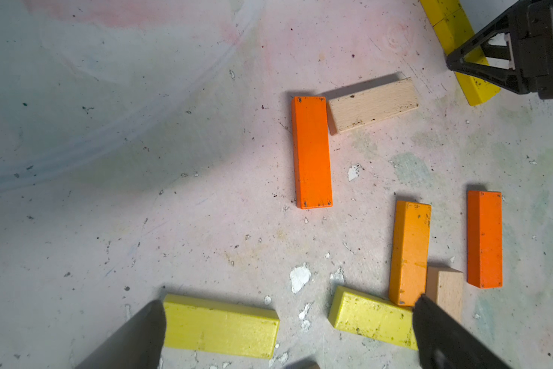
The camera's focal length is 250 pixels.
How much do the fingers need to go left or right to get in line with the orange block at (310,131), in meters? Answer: It comes to 0.017 m right.
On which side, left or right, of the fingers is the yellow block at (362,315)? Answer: Should be right.
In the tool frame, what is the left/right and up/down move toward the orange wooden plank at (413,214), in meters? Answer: The gripper should go 0.112 m right and 0.060 m down.
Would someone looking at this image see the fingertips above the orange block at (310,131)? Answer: No.
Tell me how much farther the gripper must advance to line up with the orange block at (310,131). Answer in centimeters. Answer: I'd say 13.6 cm.
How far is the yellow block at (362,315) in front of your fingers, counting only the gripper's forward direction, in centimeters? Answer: I'd say 7.2 cm.
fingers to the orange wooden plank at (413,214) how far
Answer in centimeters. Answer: 17.6 cm from the fingertips.
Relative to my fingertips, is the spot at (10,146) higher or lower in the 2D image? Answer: In the 2D image, the spot at (10,146) appears higher than the fingertips.
